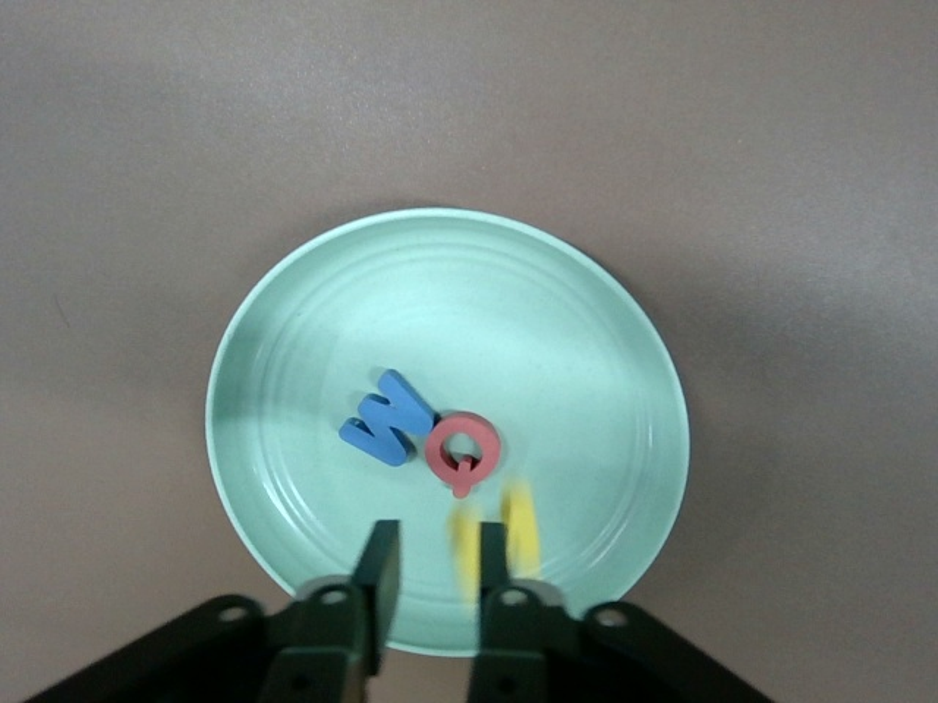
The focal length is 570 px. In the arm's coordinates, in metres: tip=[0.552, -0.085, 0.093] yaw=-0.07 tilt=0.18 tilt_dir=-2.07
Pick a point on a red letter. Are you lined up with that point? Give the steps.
Red letter: pixel (465, 453)
Going straight down, the gripper lands at: (466, 444)
Error right in the picture ≈ 0.000 m
Error up in the picture ≈ -0.004 m
Picture right, in the arm's axes = (cos(yaw), sin(yaw)) = (cos(-0.07), sin(-0.07)) = (0.998, -0.070)
Picture up, in the arm's axes = (-sin(yaw), cos(yaw)) = (0.070, 0.998)
Move = error right × picture right + error up × picture up = 0.000 × (0.998, -0.070) + (-0.004) × (0.070, 0.998) = (0.000, -0.004) m
Goal = tip + move = (0.552, -0.085) + (0.000, -0.004) = (0.552, -0.089) m
Length of the move = √(0.000² + (-0.004)²) = 0.004 m
Lined up (within 0.02 m)? 0.004 < 0.02, so yes
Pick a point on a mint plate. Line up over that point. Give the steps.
Mint plate: pixel (586, 339)
Going straight down, the gripper lands at: (466, 444)
Error right in the picture ≈ 0.052 m
Error up in the picture ≈ 0.049 m
Picture right, in the arm's axes = (cos(yaw), sin(yaw)) = (cos(-0.07), sin(-0.07)) = (0.998, -0.070)
Picture up, in the arm's axes = (-sin(yaw), cos(yaw)) = (0.070, 0.998)
Move = error right × picture right + error up × picture up = 0.052 × (0.998, -0.070) + 0.049 × (0.070, 0.998) = (0.055, 0.045) m
Goal = tip + move = (0.552, -0.085) + (0.055, 0.045) = (0.607, -0.040) m
Length of the move = √(0.055² + 0.045²) = 0.071 m
Lined up to begin with (within 0.02 m)? 0.071 ≥ 0.02, so no
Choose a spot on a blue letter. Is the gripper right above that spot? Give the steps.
Blue letter: pixel (386, 422)
Going straight down, the gripper lands at: (466, 444)
Error right in the picture ≈ -0.034 m
Error up in the picture ≈ 0.013 m
Picture right, in the arm's axes = (cos(yaw), sin(yaw)) = (cos(-0.07), sin(-0.07)) = (0.998, -0.070)
Picture up, in the arm's axes = (-sin(yaw), cos(yaw)) = (0.070, 0.998)
Move = error right × picture right + error up × picture up = -0.034 × (0.998, -0.070) + 0.013 × (0.070, 0.998) = (-0.033, 0.015) m
Goal = tip + move = (0.552, -0.085) + (-0.033, 0.015) = (0.519, -0.070) m
Length of the move = √((-0.033)² + 0.015²) = 0.036 m
Lined up (within 0.02 m)? 0.036 ≥ 0.02, so no
